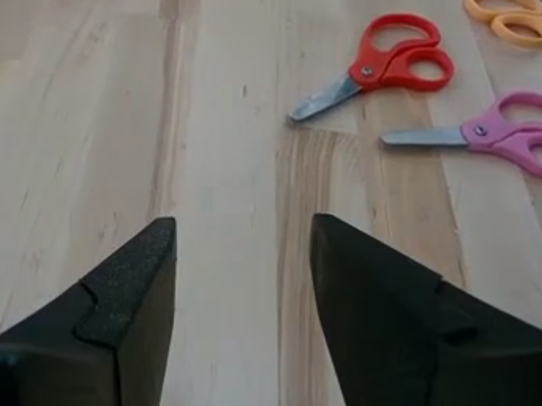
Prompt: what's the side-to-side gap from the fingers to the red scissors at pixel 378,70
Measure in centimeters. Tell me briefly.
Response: Just about 8.7 cm right.

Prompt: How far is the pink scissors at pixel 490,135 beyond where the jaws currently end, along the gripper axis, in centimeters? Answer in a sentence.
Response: The pink scissors at pixel 490,135 are 15.3 cm ahead.

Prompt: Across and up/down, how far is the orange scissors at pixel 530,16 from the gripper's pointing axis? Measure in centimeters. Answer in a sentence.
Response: Move 20.1 cm right and 2.3 cm up.

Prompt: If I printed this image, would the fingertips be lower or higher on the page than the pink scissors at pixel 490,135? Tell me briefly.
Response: The fingertips are lower in the image.

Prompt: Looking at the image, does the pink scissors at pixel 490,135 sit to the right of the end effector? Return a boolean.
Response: true

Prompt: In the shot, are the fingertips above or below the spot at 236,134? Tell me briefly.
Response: The fingertips appear below the spot at 236,134 in the shot.

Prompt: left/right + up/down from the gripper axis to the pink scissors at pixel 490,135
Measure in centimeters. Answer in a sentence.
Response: Move 14.0 cm right and 2.9 cm down.

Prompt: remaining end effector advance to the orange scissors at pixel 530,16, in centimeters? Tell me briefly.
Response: About 23.8 cm.

